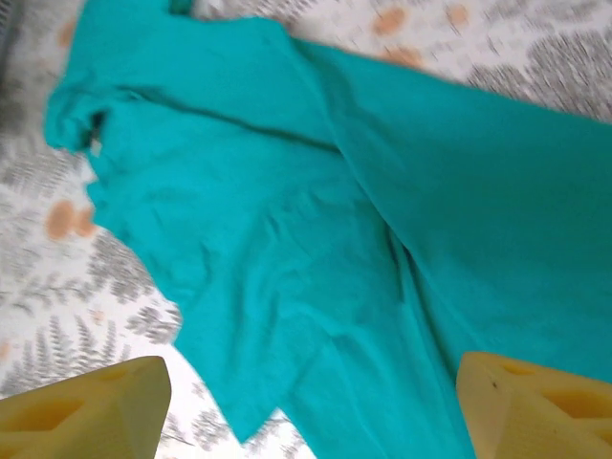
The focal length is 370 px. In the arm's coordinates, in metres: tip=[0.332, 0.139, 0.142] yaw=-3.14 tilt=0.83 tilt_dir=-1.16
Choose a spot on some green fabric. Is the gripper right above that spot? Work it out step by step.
Green fabric: pixel (351, 220)
Going straight down, the gripper lands at: (404, 357)
Offset right in the picture ≈ -0.024 m
Offset up in the picture ≈ 0.081 m
Picture right, in the arm's axes = (cos(yaw), sin(yaw)) = (cos(-3.14), sin(-3.14)) = (-1.000, -0.002)
Picture up, in the arm's axes = (-sin(yaw), cos(yaw)) = (0.002, -1.000)
Move = offset right × picture right + offset up × picture up = -0.024 × (-1.000, -0.002) + 0.081 × (0.002, -1.000) = (0.024, -0.081) m
New position = tip + move = (0.332, 0.139) + (0.024, -0.081) = (0.356, 0.058) m
Length of the move = √(0.024² + (-0.081)²) = 0.084 m
Lined up (within 0.02 m)? 0.084 ≥ 0.02, so no
